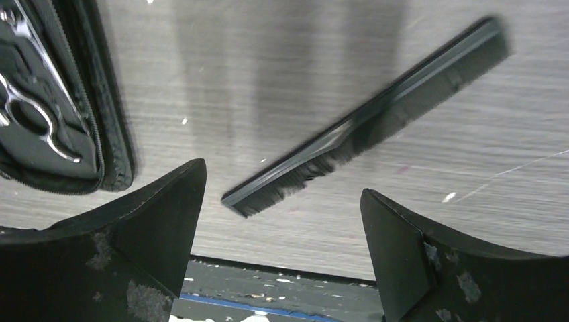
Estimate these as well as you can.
Q: Along the line the hand is pointing, how far ahead of the fingertips does the zip case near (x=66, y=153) lie in centimetres? Leave out the unit.
A: 3.5
Q: Find the depth of the scissors near (x=18, y=100). Report lengths in centimetres. Leave out the unit.
A: 15.9
Q: The scissors near (x=18, y=100), left or right of the fingertips, and how much in centimetres? Leave out the unit. Positive means right.
A: -14.5
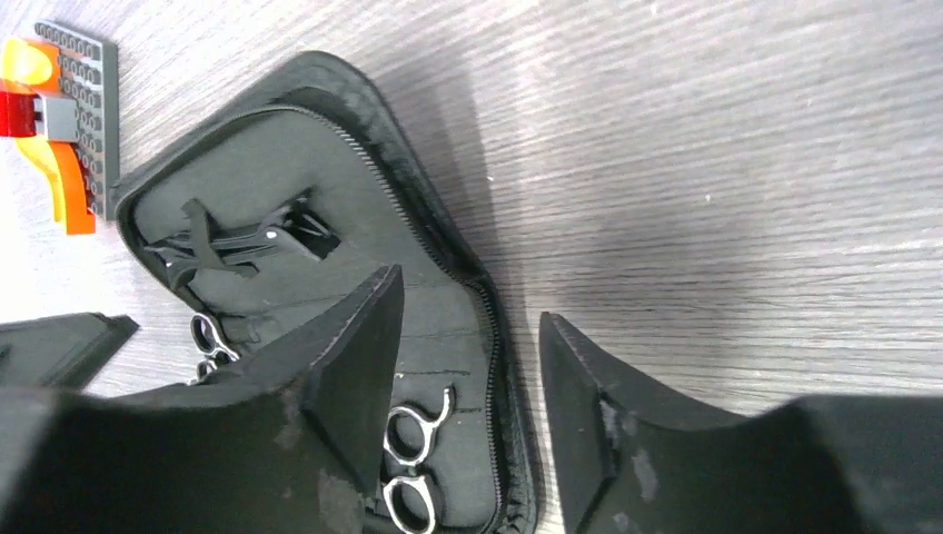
Q: Along the line the hand is pointing, how far ahead of the fingertips does the zip case near (x=286, y=200) lie in centimetres? Leave out the unit.
A: 4.8
Q: Find the depth of the scissors near (x=410, y=461). Report lengths in centimetres. Leave out the unit.
A: 19.6
Q: The zip case near (x=286, y=200), left or right of the fingertips, and how much in centimetres? Leave out the unit. Count right as positive.
A: -6.6
